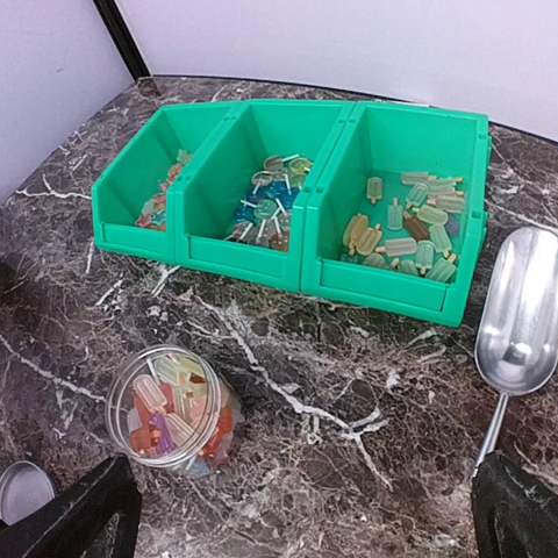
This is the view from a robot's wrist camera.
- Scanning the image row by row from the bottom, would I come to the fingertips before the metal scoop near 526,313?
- Yes
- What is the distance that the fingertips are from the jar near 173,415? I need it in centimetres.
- 17.1 cm
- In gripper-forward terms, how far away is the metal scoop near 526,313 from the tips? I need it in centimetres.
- 13.8 cm
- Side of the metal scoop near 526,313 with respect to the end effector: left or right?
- Right
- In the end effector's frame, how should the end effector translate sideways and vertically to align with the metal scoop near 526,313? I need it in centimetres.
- 14.3 cm right, 3.2 cm down
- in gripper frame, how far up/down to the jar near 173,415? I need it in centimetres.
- 9.4 cm down
